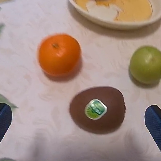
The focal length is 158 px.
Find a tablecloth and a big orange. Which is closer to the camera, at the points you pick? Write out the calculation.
Tablecloth: pixel (34, 159), depth ≈ 15.7 cm
Big orange: pixel (59, 54), depth ≈ 19.1 cm
Compare the depths: 15.7 < 19.1
Closer: tablecloth
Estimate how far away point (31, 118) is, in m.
0.186
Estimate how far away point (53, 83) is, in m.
0.214
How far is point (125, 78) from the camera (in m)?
0.219
